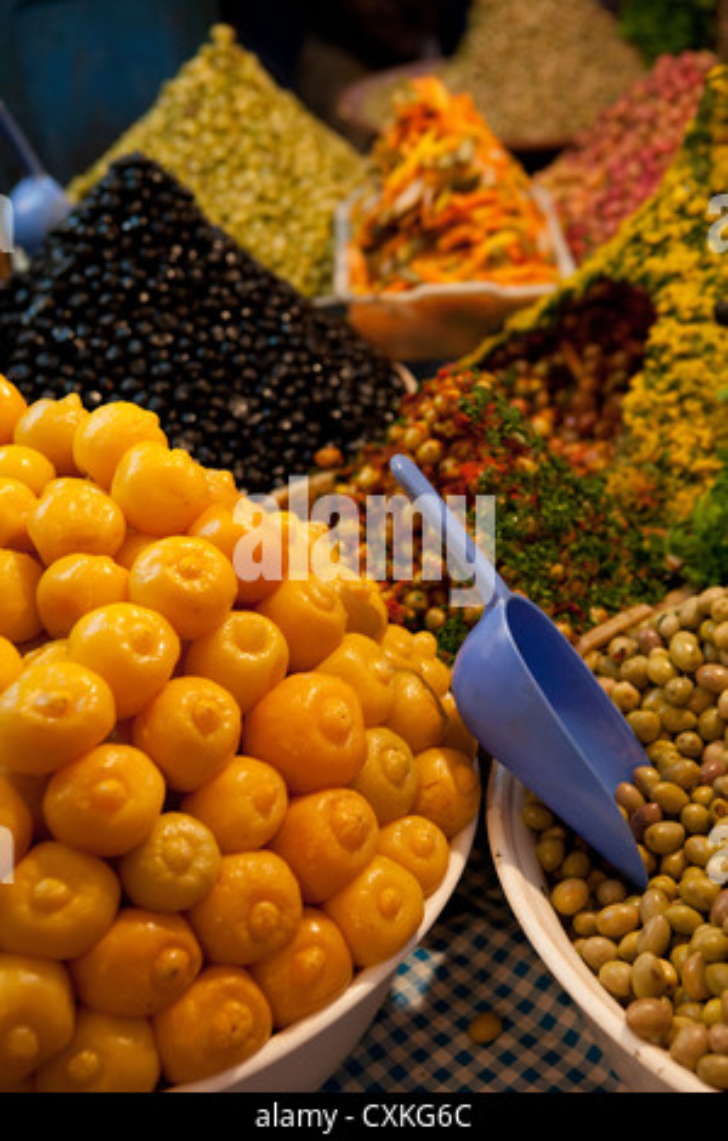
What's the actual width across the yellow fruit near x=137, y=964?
2.2 inches
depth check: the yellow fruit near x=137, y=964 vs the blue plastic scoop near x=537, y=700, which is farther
the blue plastic scoop
